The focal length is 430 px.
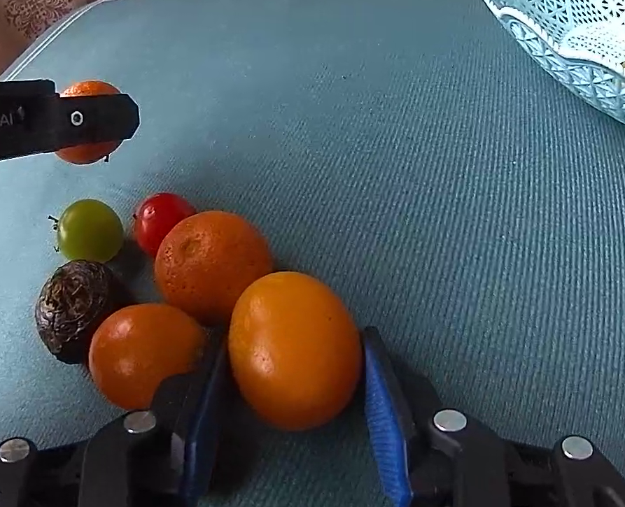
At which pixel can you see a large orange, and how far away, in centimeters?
(294,350), 10.3 centimeters

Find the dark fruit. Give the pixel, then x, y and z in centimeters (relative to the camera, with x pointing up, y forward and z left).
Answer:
(75,308), at (-2.1, 13.7, 8.4)

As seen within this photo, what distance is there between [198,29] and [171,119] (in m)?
0.13

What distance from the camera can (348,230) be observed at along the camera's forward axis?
0.528ft

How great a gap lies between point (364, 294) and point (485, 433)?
75 mm

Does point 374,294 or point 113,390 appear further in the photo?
point 374,294

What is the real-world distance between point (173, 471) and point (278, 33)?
0.28 meters

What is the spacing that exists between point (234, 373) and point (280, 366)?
16mm

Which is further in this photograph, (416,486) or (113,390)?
(113,390)

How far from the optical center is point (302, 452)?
11.8cm

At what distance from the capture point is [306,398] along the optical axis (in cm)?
10.1

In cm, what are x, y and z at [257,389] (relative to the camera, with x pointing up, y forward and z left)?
(-3.4, 10.3, 1.4)

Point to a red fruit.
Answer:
(161, 220)

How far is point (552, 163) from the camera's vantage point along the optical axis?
0.523 ft

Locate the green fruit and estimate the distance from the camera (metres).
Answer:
(89, 229), 0.159 metres

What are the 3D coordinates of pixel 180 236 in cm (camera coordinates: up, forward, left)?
(0.5, 13.3, 4.2)

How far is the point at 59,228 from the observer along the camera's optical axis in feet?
0.52

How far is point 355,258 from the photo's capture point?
15.3 centimetres

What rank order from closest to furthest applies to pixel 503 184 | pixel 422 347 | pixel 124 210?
pixel 422 347 < pixel 503 184 < pixel 124 210

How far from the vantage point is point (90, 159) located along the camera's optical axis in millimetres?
160

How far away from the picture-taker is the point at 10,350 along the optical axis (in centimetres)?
15.7
